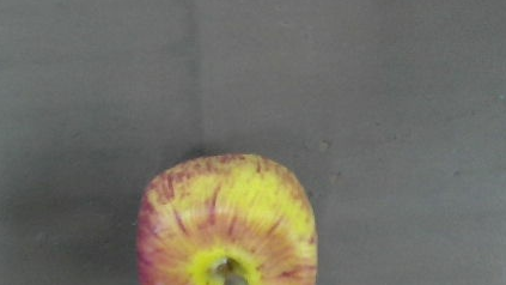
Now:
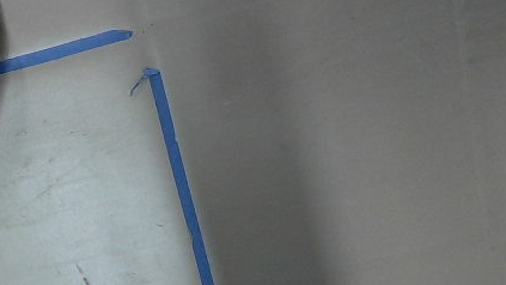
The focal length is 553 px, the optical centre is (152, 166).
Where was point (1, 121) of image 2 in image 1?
out of view
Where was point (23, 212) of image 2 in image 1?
out of view
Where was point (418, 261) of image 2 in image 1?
out of view
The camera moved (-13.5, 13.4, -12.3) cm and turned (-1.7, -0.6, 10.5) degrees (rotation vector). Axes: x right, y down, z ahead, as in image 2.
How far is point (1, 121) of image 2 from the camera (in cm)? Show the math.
Match in image 1: out of view, so can't triangulate
Depth by eye ≈ 44.5 cm
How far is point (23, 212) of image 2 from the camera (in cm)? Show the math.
Match in image 1: out of view, so can't triangulate
Depth by eye ≈ 46.0 cm
